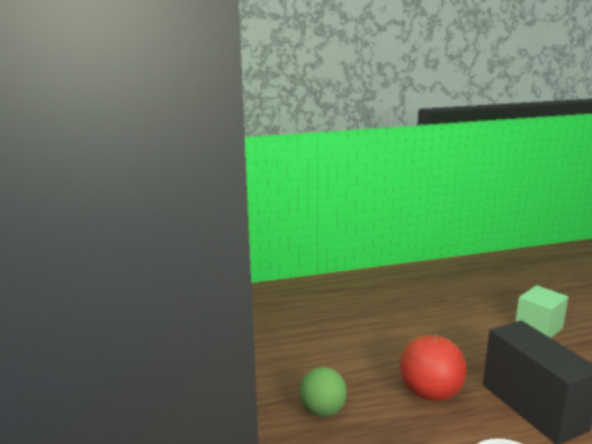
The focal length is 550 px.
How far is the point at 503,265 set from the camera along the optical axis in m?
1.05

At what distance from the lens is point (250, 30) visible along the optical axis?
8.094 ft

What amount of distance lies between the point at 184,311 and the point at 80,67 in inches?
6.04

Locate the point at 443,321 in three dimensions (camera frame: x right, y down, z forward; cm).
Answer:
(23.2, 15.6, 86.4)

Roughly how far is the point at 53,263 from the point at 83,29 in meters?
0.12

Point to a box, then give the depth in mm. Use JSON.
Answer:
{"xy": [541, 381], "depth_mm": 620}

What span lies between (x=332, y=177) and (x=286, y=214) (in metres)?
0.10

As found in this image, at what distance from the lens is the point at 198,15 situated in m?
0.29

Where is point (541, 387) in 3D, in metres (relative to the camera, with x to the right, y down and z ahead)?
(0.277, 0.186, 0.622)

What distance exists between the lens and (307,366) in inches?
29.91

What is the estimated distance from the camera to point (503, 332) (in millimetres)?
679

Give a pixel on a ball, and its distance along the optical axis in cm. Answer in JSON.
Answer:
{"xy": [322, 392], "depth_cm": 63.7}

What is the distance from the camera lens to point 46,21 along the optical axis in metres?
0.24

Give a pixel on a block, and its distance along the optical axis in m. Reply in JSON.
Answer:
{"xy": [542, 309], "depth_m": 0.799}

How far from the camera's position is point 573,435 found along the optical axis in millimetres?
622

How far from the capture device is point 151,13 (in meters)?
0.27
